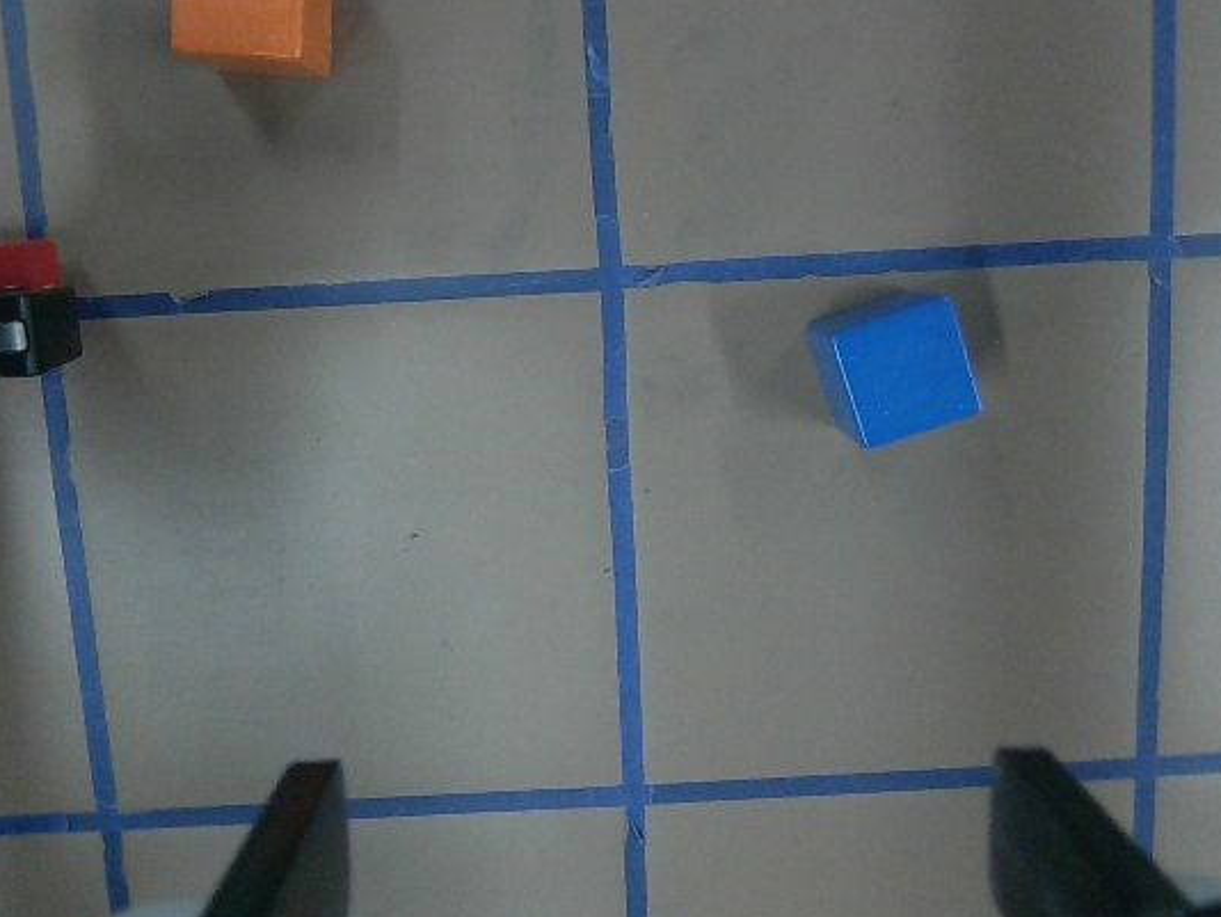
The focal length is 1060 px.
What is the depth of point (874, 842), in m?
0.497
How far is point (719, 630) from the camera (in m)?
0.482
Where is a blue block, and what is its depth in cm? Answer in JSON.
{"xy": [890, 355], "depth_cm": 41.4}
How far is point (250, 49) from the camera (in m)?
0.398
